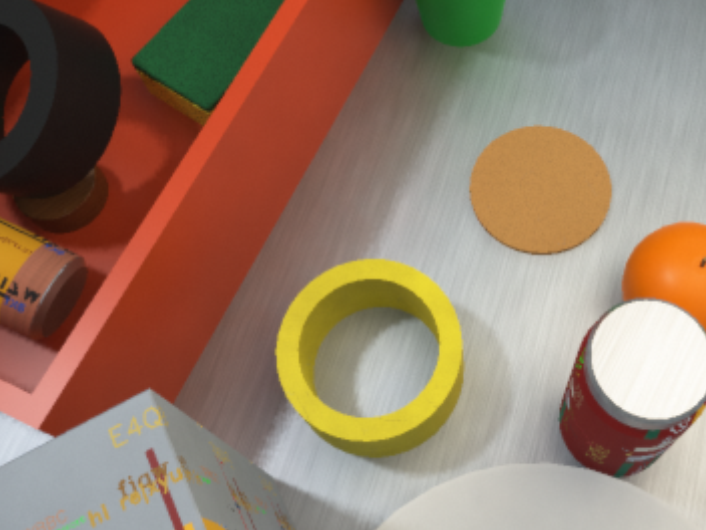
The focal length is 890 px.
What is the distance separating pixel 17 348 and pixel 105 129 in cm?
14.1

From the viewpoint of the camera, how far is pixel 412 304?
51.8 centimetres

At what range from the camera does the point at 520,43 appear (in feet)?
1.97

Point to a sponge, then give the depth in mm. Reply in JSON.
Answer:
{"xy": [211, 39], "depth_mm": 583}

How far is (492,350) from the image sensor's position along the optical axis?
1.722 ft

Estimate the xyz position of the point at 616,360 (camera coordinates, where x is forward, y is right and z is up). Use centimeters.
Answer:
(37.8, 11.3, -4.1)

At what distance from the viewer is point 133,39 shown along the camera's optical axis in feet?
2.10

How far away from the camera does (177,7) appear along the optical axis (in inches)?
25.37

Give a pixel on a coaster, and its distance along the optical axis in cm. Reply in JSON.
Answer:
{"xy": [540, 189], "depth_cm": 55.3}

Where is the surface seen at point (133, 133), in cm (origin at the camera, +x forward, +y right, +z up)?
(60.9, -14.5, 8.8)

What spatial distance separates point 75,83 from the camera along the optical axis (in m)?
0.51

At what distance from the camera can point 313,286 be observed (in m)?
0.50

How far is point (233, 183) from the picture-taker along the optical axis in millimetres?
496
